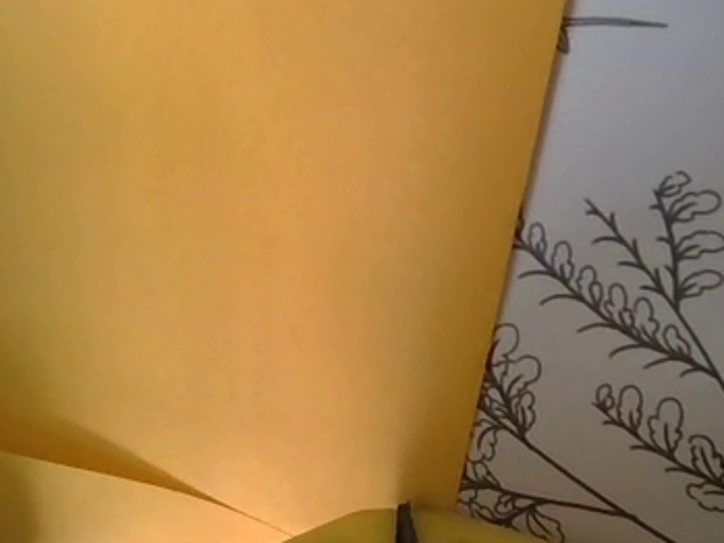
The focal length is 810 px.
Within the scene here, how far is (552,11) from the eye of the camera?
0.225 feet

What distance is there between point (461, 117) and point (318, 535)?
4.4 cm

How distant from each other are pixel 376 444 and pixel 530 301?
1.01 inches

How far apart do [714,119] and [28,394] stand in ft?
0.32

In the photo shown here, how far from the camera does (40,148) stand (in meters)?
0.10

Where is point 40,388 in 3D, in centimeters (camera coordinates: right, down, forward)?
(-4.5, 1.6, 11.5)

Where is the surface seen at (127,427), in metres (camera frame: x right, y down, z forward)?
(-0.031, 0.021, 0.110)

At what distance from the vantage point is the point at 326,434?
0.10 m

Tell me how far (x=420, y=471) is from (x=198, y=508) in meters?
0.03

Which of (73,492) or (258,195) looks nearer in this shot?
(258,195)

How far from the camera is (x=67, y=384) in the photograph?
113mm

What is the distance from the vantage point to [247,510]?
0.341ft

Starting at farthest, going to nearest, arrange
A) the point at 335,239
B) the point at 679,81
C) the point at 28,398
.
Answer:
1. the point at 28,398
2. the point at 335,239
3. the point at 679,81

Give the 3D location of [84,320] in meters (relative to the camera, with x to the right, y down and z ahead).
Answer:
(-0.036, 0.006, 0.109)

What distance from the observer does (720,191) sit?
6.6 cm

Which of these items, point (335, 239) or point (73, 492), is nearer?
point (335, 239)

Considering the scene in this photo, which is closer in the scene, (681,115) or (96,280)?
(681,115)

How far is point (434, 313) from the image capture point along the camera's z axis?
8.3 centimetres

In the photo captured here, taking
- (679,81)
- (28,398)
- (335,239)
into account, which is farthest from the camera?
(28,398)

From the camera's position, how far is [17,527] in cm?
12.4

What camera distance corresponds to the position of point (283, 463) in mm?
99

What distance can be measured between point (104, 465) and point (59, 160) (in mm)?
42

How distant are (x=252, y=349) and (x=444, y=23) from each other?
0.04 metres
